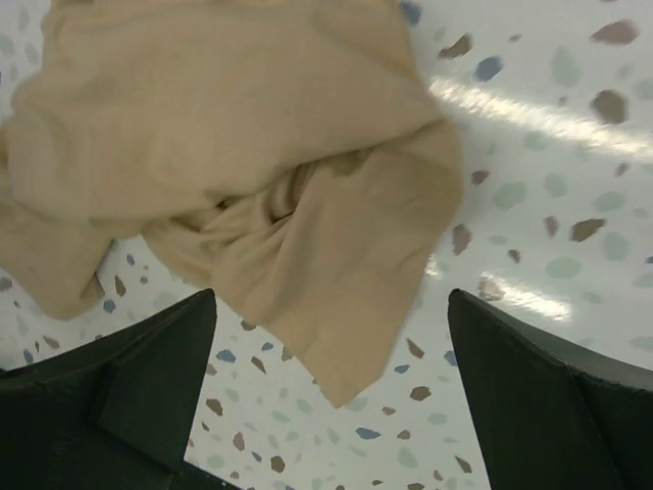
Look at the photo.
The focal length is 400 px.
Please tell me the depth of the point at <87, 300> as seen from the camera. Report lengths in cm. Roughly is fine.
36
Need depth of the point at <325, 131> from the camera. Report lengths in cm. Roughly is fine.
22
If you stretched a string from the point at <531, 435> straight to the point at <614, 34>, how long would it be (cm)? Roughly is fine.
23
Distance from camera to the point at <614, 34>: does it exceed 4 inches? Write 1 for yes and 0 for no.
1
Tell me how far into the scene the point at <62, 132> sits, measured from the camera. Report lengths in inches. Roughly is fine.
11
